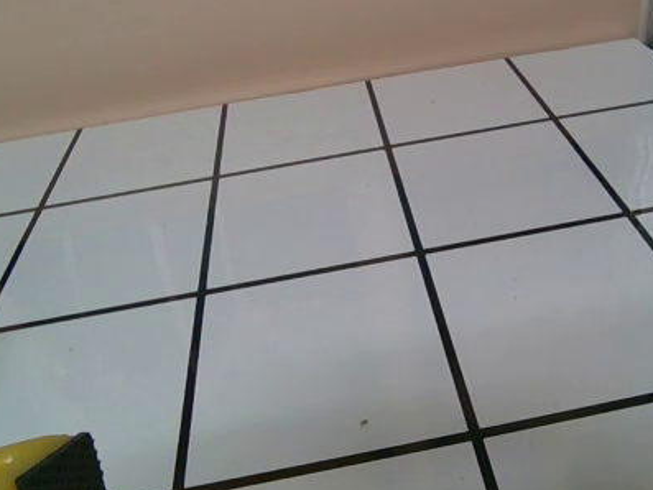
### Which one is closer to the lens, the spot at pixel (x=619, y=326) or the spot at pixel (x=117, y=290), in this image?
the spot at pixel (x=619, y=326)

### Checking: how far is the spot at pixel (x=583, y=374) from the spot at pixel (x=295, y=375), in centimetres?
10.6 cm

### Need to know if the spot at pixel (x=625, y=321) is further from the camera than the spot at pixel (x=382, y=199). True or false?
false

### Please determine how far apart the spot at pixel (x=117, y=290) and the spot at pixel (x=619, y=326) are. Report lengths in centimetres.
22.0 cm

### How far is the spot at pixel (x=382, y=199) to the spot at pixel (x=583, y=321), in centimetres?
12.5 cm

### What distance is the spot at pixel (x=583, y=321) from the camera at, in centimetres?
24.5 cm

